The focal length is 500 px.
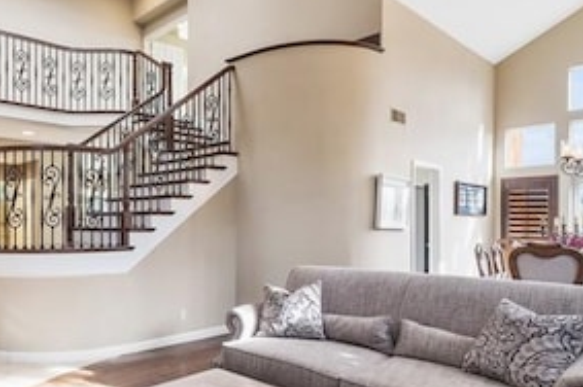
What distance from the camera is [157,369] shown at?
422 centimetres

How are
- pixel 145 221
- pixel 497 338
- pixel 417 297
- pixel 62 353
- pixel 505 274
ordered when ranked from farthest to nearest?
pixel 505 274 > pixel 145 221 > pixel 62 353 > pixel 417 297 > pixel 497 338

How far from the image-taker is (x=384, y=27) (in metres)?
6.26

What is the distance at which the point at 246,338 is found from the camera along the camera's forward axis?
141 inches

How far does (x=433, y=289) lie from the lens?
347 centimetres

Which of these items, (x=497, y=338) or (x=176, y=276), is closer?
(x=497, y=338)

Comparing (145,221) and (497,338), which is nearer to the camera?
(497,338)

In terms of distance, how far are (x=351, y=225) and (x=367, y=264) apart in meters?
0.51

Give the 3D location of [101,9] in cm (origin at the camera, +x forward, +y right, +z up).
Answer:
(875, -352, 332)

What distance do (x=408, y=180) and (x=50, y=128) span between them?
520 cm

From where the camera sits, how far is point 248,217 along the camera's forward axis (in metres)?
6.00

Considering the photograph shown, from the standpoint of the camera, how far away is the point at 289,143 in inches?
230

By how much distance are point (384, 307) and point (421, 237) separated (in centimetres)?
371

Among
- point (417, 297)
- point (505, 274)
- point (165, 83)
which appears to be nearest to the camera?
point (417, 297)

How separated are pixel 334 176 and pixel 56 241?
3061mm

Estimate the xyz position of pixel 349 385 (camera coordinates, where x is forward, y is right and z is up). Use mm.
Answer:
(2816, 283, -1085)

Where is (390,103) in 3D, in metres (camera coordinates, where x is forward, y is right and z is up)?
(6.34, 1.05, 1.01)

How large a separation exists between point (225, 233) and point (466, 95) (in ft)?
14.4

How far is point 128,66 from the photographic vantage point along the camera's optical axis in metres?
8.31

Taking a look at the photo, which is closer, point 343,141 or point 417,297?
point 417,297

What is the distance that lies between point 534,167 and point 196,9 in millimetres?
5799

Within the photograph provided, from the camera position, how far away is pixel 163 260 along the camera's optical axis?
202 inches

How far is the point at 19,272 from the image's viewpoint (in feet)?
13.9
